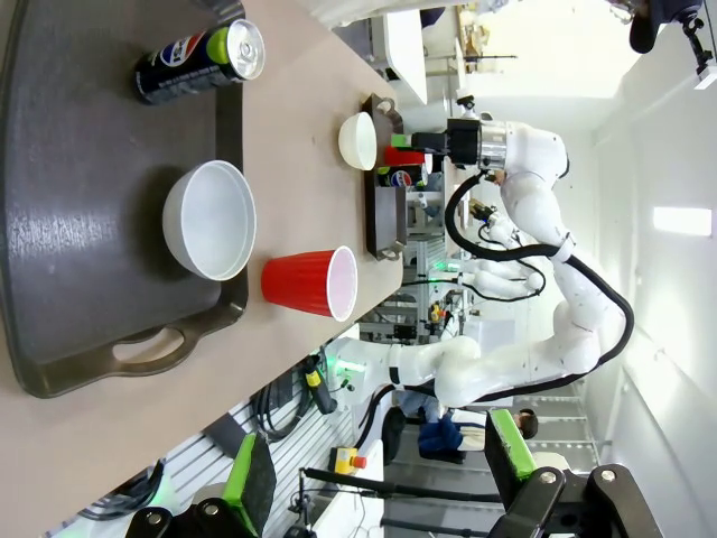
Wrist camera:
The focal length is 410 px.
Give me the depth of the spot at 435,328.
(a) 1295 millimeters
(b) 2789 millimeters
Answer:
b
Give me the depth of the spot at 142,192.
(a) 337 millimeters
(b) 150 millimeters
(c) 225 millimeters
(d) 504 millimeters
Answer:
a
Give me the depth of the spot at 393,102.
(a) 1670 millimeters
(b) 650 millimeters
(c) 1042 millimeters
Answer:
c
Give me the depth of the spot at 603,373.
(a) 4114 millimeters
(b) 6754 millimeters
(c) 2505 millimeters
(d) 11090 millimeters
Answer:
a
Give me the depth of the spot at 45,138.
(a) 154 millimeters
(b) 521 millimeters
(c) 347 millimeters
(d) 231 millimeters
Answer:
d
